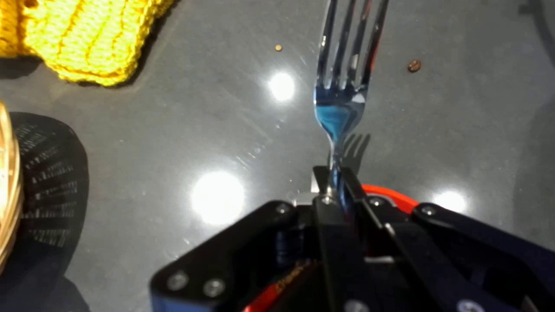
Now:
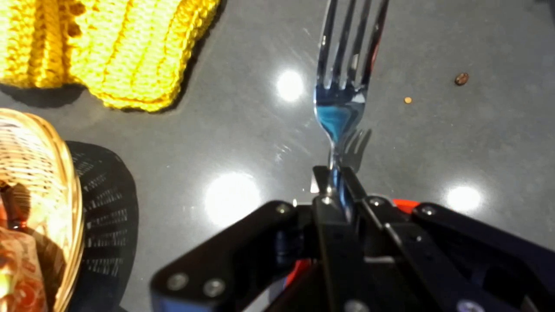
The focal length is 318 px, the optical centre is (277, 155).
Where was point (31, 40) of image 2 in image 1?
out of view
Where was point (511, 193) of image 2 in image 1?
[455, 177]
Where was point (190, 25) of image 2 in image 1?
[148, 1]
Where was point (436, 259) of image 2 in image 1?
on the gripper
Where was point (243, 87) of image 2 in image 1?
[201, 66]
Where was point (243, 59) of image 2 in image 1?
[202, 39]
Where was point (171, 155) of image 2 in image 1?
[126, 130]
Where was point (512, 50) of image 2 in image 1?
[464, 41]
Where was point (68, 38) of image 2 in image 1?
[24, 8]
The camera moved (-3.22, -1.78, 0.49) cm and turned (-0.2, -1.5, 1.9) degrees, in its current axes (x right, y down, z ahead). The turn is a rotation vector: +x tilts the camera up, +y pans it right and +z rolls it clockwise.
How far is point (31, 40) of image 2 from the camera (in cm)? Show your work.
In image 1: out of view, so can't triangulate
Estimated depth ~ 22.2 cm
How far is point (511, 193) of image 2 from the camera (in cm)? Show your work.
In image 1: (455, 177)
Lens distortion: small
Without the rotation = (455, 177) rotated by (0.2, 1.5, -1.9) degrees = (467, 170)
Parallax in x = 467 - 511 = -44 px
Pixels from centre = 467 - 277 = 190 px
Depth = (focal length * move right - pixels from centre * move ahead) / parallax = (318 * (-3.22) - 190 * 0.49) / (-44) = (-1023.96 - 93.1) / (-44) = -1117.06 / (-44) = 25.4 cm
